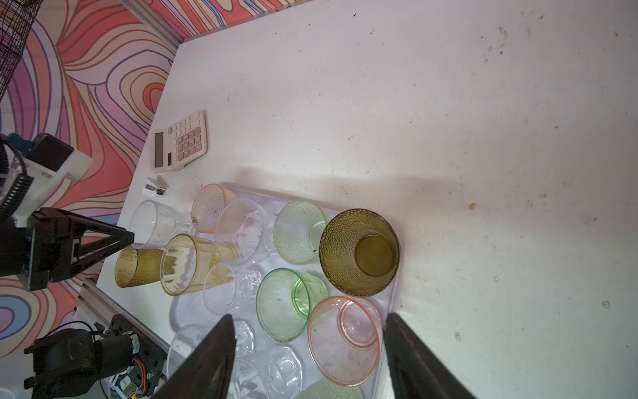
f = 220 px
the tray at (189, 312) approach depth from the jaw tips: 0.225 metres
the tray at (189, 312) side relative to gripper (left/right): Left
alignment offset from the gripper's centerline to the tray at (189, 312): Left 0.215 metres / down 0.278 metres
